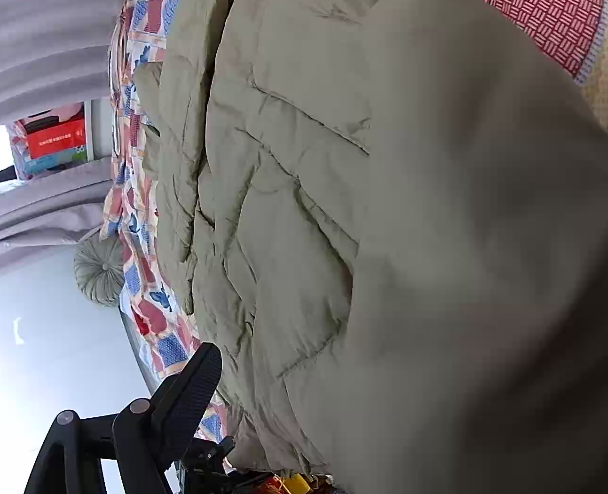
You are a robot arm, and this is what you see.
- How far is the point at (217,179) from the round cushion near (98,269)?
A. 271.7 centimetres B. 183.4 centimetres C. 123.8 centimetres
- C.
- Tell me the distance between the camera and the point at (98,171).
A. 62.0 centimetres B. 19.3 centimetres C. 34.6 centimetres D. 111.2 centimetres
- D.
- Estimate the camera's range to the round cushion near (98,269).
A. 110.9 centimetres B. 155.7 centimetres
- A.
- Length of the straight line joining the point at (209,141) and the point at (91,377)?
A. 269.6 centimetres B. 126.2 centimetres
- B.
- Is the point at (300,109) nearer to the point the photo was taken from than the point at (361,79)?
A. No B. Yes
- A.
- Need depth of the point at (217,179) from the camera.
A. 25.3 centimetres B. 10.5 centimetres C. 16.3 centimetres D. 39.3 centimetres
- A.
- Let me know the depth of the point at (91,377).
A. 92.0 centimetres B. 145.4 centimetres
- A.
